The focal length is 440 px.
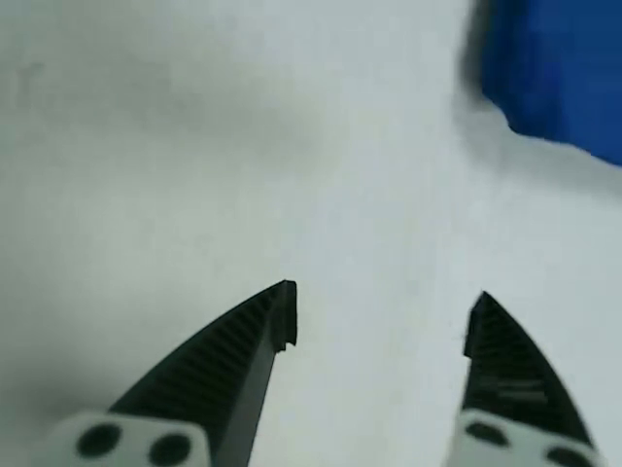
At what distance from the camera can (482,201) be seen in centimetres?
19.6

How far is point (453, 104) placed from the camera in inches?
7.31

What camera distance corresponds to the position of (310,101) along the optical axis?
185mm

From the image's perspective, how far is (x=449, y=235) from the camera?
20.0cm

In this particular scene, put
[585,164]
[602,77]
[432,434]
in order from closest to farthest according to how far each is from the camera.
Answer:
[602,77] < [585,164] < [432,434]

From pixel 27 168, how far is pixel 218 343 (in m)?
0.146

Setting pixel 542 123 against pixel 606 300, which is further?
pixel 606 300

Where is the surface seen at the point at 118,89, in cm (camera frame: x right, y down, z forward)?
(-8.5, -6.0, 18.3)

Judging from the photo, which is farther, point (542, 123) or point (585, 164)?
point (585, 164)

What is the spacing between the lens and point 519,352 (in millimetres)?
99

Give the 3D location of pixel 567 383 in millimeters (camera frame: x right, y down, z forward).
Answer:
(122, 75, 219)

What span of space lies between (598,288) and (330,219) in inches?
5.12

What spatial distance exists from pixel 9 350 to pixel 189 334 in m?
0.088

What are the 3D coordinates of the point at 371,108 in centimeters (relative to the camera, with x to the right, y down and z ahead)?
(2.1, -5.3, 18.6)

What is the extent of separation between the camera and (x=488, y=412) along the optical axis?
0.081m

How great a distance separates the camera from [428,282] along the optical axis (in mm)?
205

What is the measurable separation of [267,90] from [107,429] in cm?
14.5

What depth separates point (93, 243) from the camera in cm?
20.0

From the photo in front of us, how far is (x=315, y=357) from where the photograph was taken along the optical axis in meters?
0.214

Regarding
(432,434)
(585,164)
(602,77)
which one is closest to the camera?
(602,77)

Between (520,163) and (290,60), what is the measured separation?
4.27 inches

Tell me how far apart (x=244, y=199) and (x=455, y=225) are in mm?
96
